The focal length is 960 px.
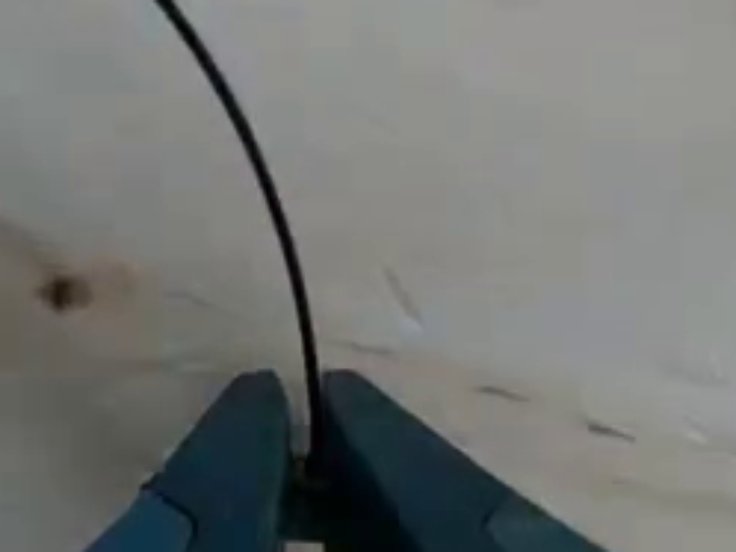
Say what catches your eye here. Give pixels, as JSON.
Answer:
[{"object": "thin black strand", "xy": [164, 1]}]

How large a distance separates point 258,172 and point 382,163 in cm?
1.6

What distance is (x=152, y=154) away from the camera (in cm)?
10.1

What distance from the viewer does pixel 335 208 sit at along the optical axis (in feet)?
0.368

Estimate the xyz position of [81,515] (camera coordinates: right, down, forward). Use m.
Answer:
(-0.030, 0.025, 0.098)

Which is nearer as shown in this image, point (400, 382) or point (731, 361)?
point (400, 382)

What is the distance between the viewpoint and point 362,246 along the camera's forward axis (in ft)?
0.374

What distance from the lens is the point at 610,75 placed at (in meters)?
0.132

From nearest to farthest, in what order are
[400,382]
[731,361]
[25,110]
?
[25,110] < [400,382] < [731,361]

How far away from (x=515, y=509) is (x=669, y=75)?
0.083 meters

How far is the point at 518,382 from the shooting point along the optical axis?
0.412 ft

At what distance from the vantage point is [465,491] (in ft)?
0.250

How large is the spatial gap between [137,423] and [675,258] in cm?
7.8

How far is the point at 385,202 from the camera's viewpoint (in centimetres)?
11.5

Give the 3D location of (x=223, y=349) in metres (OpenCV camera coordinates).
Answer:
(-0.016, 0.008, 0.105)

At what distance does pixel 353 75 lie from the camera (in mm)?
113

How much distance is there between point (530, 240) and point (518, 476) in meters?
0.030

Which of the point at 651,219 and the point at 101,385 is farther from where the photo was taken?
the point at 651,219
